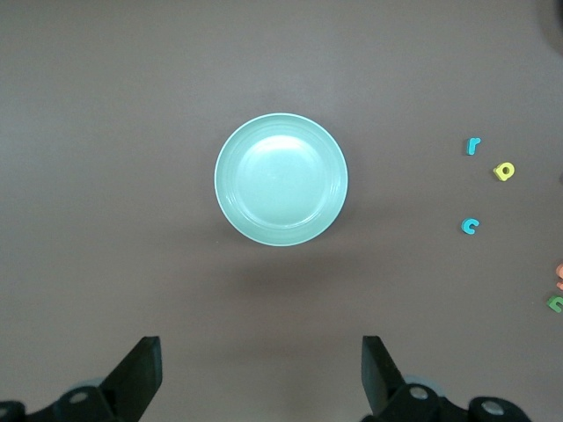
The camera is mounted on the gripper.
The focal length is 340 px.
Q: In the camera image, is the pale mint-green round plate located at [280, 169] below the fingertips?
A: no
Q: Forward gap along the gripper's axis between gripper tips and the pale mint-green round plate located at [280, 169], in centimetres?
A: 36.5
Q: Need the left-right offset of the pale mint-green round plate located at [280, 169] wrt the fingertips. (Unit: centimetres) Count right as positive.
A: +0.3
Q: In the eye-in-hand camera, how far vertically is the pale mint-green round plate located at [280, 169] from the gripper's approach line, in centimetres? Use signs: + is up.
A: +10.0
